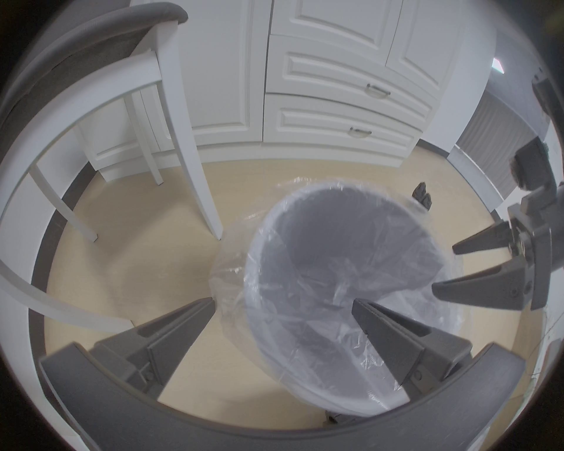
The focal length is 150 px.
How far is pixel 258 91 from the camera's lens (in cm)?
37.3

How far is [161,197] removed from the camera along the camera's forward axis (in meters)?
0.44

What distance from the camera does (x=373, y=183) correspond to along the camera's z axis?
600mm

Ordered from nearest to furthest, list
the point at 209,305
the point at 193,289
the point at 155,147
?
the point at 209,305 < the point at 193,289 < the point at 155,147

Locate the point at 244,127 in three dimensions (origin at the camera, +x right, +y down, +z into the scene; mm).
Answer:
(-130, -347, 468)

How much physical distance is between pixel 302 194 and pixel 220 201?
368 mm

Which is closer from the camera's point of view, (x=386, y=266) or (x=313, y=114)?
(x=386, y=266)

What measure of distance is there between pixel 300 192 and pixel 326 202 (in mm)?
42

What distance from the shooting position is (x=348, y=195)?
17.5 centimetres

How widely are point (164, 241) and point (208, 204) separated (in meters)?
0.22

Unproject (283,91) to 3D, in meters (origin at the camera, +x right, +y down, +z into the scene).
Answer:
(0.005, -0.424, 0.381)

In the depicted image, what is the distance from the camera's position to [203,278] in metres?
0.32

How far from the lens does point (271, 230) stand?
0.14 m

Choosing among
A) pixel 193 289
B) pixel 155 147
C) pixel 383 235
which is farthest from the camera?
pixel 155 147

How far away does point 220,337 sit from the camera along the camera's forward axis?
0.25 meters

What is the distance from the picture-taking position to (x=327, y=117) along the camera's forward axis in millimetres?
473

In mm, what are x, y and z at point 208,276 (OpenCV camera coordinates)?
(-171, 117, 325)

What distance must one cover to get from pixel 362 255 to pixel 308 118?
50.6 cm

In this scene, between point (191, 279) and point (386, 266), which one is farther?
point (191, 279)

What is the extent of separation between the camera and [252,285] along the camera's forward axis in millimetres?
102

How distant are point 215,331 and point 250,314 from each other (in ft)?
0.84

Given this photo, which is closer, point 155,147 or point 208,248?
point 208,248

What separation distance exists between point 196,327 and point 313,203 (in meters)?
0.16
